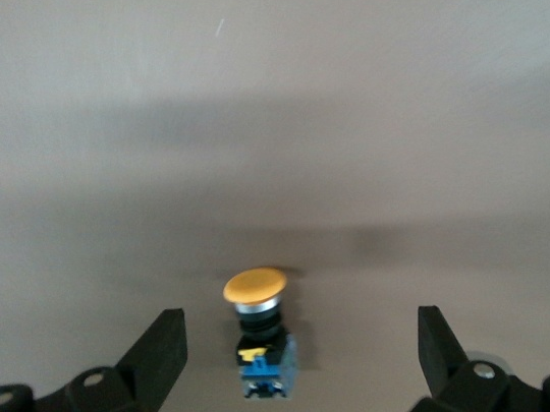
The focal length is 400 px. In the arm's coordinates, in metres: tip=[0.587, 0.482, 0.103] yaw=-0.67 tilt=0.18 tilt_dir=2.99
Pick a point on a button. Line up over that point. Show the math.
Button: pixel (262, 331)
Where the gripper would land: (334, 227)
Gap right in the picture ≈ -0.044 m
Gap up in the picture ≈ -0.062 m
Picture right, in the arm's axes = (cos(yaw), sin(yaw)) = (cos(-0.67), sin(-0.67)) = (0.784, -0.621)
Picture up, in the arm's axes = (-sin(yaw), cos(yaw)) = (0.621, 0.784)
Move = gap right × picture right + gap up × picture up = -0.044 × (0.784, -0.621) + (-0.062) × (0.621, 0.784) = (-0.073, -0.021) m
Goal = tip + move = (0.587, 0.482) + (-0.073, -0.021) = (0.514, 0.461) m
Distance to move = √((-0.073)² + (-0.021)²) = 0.076 m
Lined up before the move (within 0.02 m)? 0.076 ≥ 0.02, so no
